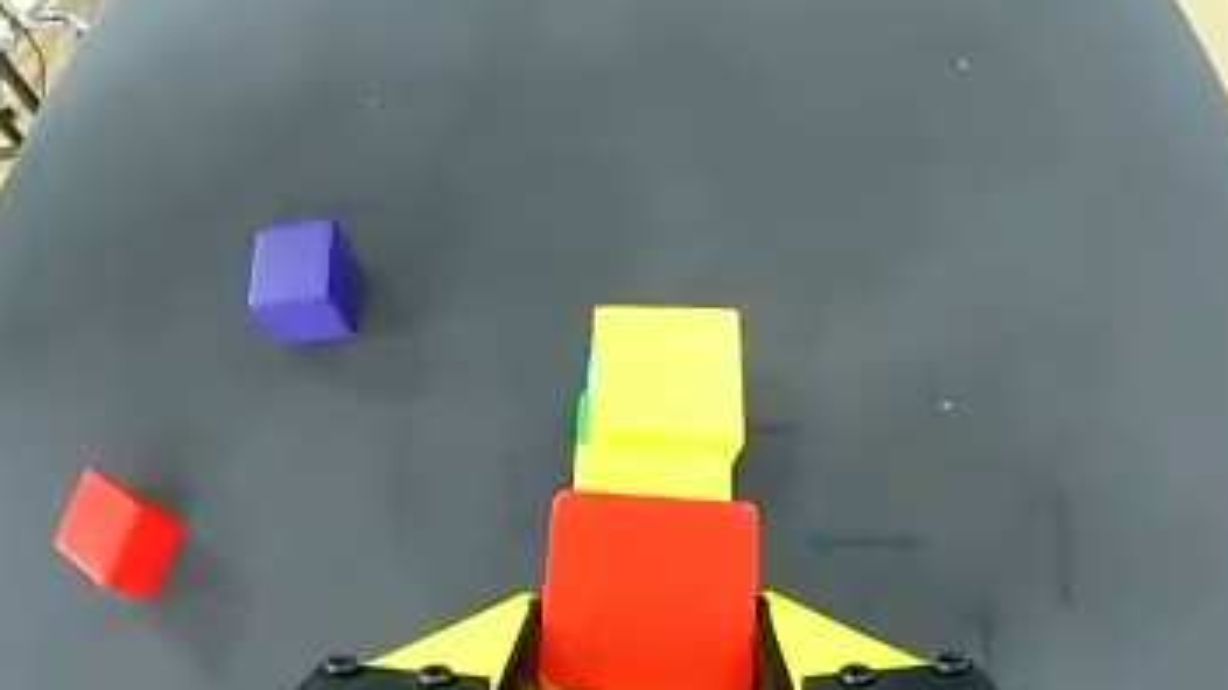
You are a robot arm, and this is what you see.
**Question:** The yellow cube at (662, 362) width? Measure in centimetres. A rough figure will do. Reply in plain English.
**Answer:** Looks like 3 centimeters.

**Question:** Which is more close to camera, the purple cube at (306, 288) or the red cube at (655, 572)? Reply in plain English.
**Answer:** The red cube is closest.

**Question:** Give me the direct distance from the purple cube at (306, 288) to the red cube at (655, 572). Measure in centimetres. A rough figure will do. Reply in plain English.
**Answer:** Somewhere around 17 centimeters.

